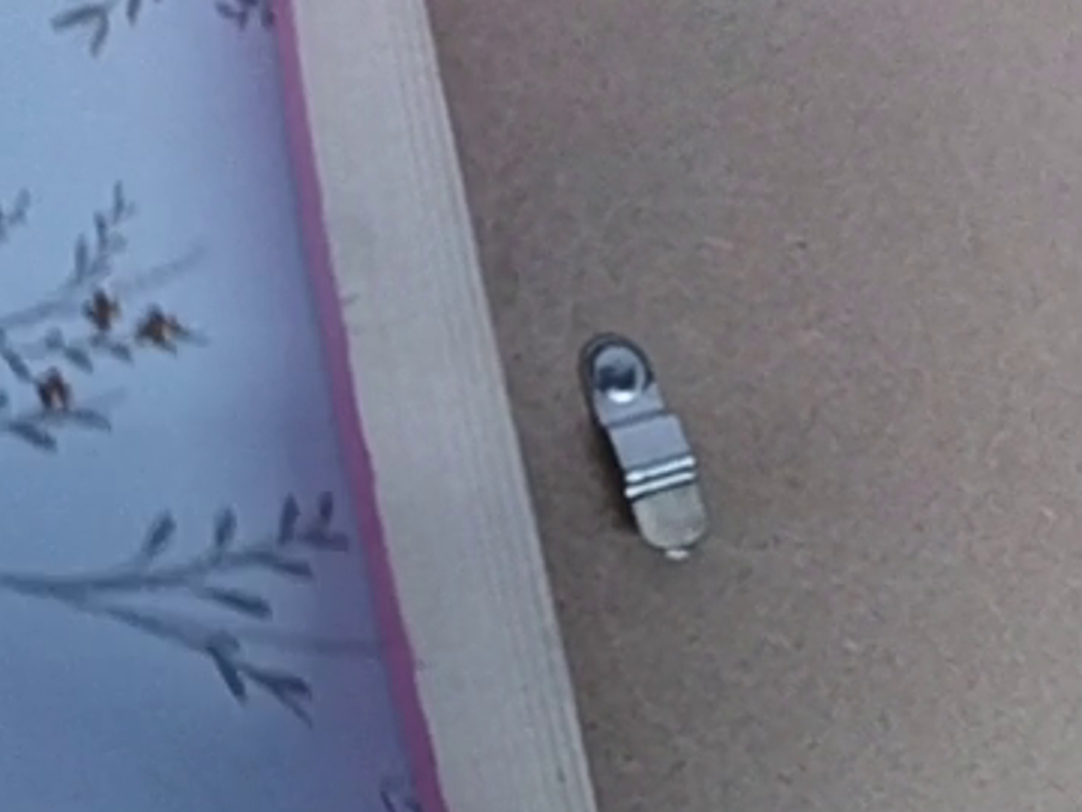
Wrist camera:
true length of the small metal clip at (654,456) ... 2.6 cm
